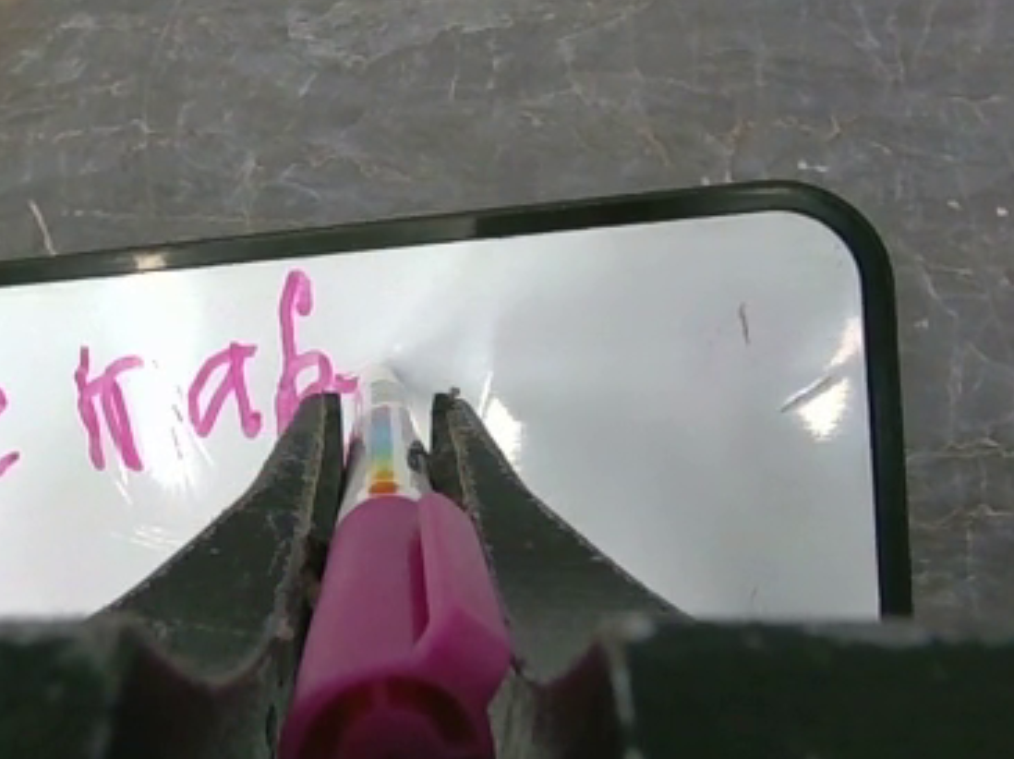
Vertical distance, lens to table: 32.2 cm.
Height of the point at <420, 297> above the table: 13.7 cm.
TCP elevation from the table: 18.8 cm.
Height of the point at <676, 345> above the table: 12.7 cm.
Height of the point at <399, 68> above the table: 0.0 cm.
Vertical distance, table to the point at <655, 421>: 11.9 cm.
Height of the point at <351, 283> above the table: 13.9 cm.
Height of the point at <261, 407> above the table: 12.5 cm.
